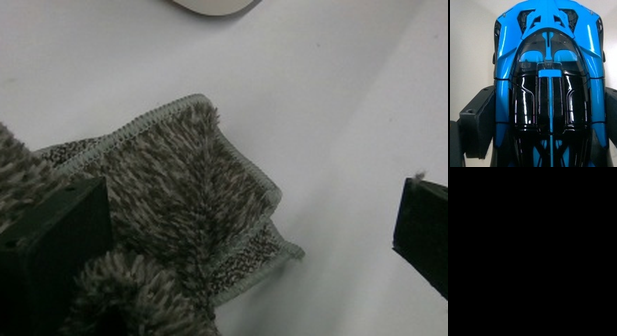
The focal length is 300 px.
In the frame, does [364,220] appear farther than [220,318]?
Yes

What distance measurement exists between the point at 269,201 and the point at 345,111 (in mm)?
81

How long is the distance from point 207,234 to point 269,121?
81mm

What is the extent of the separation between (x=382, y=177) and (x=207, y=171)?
0.097 meters

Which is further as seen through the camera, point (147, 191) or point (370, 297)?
point (370, 297)

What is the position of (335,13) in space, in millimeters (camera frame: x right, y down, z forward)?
(78, -109, 212)

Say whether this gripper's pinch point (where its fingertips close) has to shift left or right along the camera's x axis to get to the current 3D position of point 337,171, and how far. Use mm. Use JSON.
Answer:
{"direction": "right", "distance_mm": 50}

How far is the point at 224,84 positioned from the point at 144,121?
70 mm

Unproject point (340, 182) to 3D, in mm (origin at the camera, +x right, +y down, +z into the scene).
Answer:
(60, 8, 157)

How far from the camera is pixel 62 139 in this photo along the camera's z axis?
154 mm

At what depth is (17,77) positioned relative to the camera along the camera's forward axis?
0.550ft

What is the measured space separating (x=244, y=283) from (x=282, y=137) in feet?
0.260

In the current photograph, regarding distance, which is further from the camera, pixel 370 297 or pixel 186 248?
pixel 370 297

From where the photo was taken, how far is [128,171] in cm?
11.0

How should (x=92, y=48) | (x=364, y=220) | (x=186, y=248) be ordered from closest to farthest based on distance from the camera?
(x=186, y=248) < (x=364, y=220) < (x=92, y=48)

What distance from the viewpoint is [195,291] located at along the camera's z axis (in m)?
0.096

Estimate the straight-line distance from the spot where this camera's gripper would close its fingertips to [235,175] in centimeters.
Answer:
3.1

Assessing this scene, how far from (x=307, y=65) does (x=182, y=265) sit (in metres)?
0.147

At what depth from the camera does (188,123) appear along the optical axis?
12.6cm

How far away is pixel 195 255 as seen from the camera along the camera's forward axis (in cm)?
10.1

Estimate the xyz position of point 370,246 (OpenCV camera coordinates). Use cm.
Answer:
(7.0, 3.7, 14.4)

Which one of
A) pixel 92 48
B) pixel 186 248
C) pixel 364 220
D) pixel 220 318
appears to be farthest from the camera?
pixel 92 48

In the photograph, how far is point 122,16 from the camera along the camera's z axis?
19.4 cm

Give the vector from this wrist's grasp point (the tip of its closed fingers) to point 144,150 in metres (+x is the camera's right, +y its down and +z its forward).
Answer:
(-0.040, -0.014, 0.003)

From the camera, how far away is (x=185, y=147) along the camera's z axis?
0.123 metres

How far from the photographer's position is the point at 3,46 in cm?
17.6

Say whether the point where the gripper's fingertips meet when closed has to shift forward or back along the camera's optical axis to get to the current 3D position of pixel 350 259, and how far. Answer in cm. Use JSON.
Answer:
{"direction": "forward", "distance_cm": 2.7}
